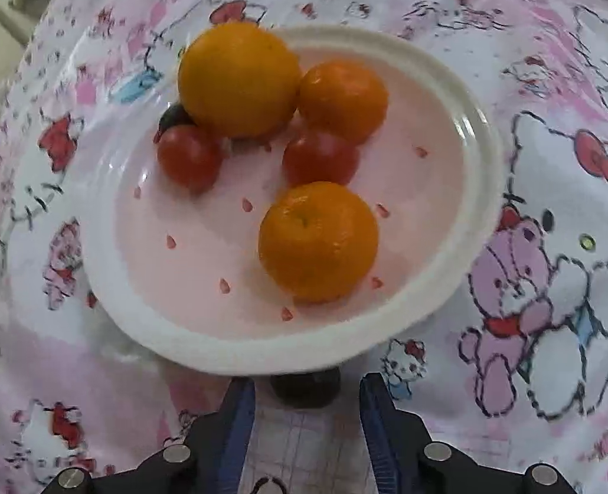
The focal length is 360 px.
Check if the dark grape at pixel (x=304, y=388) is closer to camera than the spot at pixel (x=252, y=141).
yes
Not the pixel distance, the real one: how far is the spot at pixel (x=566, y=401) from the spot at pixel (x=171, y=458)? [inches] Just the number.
5.3
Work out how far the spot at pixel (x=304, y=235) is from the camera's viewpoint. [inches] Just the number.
4.9
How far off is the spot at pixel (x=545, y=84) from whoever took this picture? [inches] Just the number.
6.0
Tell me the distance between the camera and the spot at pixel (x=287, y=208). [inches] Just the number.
5.2
